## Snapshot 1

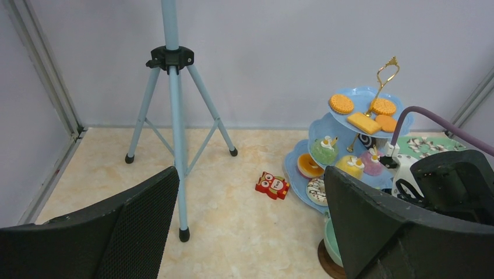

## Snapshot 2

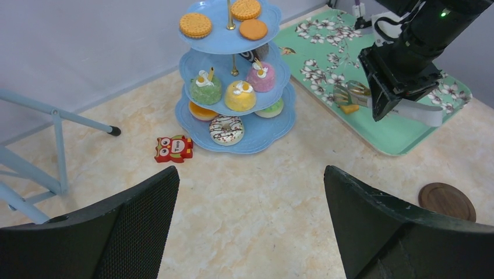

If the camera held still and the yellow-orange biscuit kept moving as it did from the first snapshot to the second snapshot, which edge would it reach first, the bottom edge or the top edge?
the top edge
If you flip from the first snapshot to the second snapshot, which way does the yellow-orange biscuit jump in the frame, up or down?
up
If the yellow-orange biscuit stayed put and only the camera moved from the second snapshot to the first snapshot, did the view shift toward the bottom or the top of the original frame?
the top
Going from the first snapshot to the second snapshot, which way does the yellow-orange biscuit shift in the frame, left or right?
left
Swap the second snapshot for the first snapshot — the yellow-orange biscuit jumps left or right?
right
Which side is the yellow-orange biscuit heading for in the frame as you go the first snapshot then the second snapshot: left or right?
left
